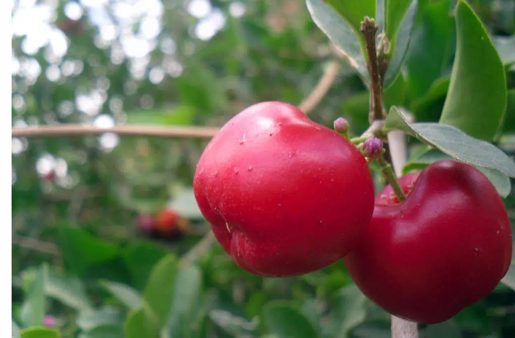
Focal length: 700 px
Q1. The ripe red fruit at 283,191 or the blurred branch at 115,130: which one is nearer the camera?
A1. the ripe red fruit

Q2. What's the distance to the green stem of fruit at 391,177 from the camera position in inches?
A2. about 3.4 inches

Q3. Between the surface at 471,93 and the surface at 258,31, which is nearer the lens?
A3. the surface at 471,93

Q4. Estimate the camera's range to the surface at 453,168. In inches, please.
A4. about 3.4 inches

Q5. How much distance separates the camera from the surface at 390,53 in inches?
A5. about 3.6 inches

